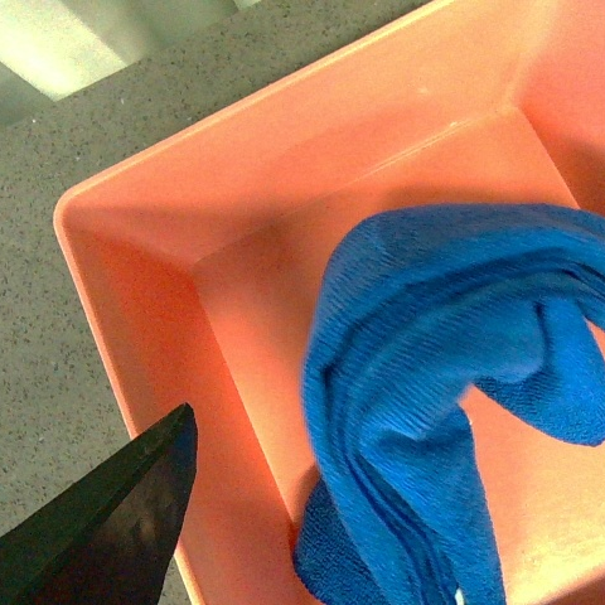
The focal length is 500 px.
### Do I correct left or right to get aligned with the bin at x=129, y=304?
Going by the photo, left.

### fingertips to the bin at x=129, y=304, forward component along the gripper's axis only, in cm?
The bin at x=129, y=304 is 12.7 centimeters ahead.

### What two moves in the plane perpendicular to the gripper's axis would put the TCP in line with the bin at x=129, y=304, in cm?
Go 11.4 centimeters to the left and 4.5 centimeters down.

